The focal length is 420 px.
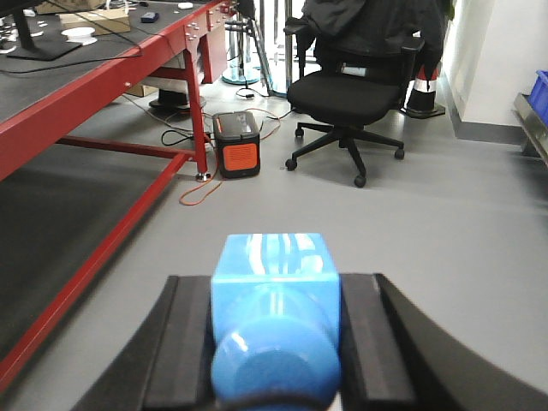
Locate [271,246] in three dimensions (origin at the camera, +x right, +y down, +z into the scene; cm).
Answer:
(0.0, 1.4, 11.1)

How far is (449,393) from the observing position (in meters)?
0.06

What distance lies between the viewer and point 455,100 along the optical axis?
256.2cm

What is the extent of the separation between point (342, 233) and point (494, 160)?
3.346ft

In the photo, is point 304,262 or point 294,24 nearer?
point 304,262

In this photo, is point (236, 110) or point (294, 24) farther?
point (236, 110)

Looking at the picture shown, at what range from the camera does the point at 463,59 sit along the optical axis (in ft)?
8.13

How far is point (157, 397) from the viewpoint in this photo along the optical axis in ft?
0.23

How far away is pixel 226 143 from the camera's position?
6.535 ft

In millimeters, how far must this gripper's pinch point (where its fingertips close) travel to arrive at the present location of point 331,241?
1627

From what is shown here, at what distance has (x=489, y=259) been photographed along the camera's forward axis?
63.84 inches

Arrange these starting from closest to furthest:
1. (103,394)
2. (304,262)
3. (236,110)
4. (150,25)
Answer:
(103,394) < (304,262) < (150,25) < (236,110)

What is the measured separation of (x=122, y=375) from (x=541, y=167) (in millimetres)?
2489

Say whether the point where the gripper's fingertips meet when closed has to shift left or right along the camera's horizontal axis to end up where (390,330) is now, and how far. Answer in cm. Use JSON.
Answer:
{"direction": "right", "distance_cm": 2.5}

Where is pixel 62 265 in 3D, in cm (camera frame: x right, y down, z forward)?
(-79.4, 28.1, 162.7)

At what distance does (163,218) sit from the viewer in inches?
73.76

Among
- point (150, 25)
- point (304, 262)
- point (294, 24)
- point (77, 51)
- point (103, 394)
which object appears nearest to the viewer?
point (103, 394)

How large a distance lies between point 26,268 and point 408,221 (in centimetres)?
153.1

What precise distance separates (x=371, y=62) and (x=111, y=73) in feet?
4.43

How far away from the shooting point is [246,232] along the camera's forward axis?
1781mm

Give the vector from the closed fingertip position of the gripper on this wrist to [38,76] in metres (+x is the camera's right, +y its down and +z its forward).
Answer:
(-0.647, -0.351, 1.070)

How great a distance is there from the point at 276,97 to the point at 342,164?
0.97m

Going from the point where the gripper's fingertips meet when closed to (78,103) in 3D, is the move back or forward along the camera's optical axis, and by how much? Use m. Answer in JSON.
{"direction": "forward", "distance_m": 1.037}

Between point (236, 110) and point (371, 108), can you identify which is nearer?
point (371, 108)

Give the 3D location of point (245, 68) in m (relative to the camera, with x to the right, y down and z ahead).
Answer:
(-0.196, -0.931, 3.209)

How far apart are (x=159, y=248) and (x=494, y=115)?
1.86 metres

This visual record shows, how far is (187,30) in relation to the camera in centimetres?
172.1
